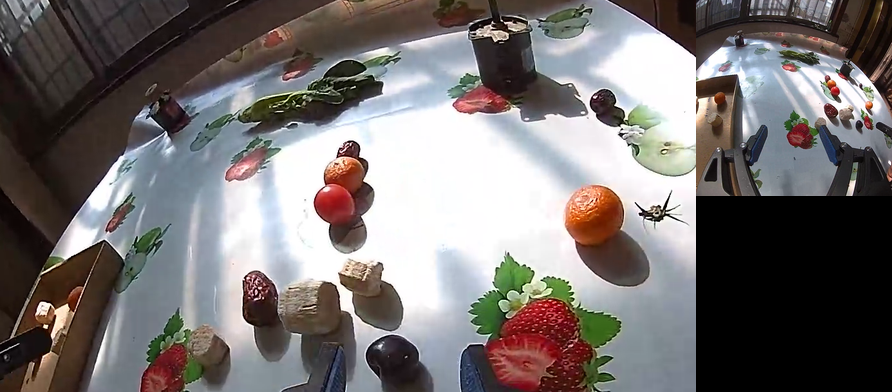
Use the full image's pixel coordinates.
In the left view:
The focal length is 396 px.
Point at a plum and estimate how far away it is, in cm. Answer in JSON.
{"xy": [390, 355], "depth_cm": 18.9}
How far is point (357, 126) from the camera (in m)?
0.383
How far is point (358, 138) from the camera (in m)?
0.367
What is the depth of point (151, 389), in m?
0.249
